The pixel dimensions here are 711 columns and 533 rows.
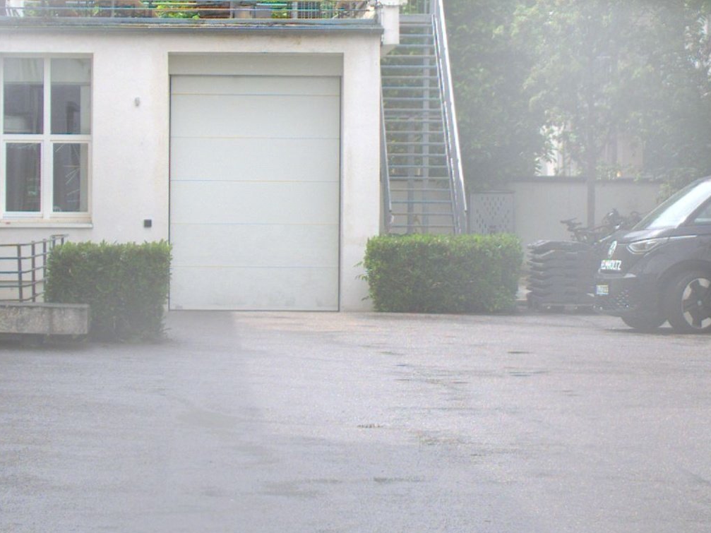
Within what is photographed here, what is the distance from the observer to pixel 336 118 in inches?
1358

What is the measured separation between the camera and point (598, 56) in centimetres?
3929

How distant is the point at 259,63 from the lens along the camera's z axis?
34.3 metres

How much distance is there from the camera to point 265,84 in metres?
34.4

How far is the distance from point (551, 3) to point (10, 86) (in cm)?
1032

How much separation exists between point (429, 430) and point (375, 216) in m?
18.9

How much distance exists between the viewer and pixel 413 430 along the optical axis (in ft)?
49.4

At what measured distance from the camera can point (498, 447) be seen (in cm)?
1415

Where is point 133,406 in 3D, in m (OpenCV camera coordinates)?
(-1.50, 0.94, 16.30)

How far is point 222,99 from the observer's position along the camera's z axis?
113 ft

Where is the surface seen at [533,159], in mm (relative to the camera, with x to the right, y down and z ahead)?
(3266, -1965, 44678)

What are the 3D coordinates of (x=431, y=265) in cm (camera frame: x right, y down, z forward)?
(101, -2, 3191)

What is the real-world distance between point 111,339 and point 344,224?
12284 millimetres

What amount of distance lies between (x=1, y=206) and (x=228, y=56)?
3852 millimetres

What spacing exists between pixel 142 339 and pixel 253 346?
121cm

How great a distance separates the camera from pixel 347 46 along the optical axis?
112ft

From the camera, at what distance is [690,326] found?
26976mm
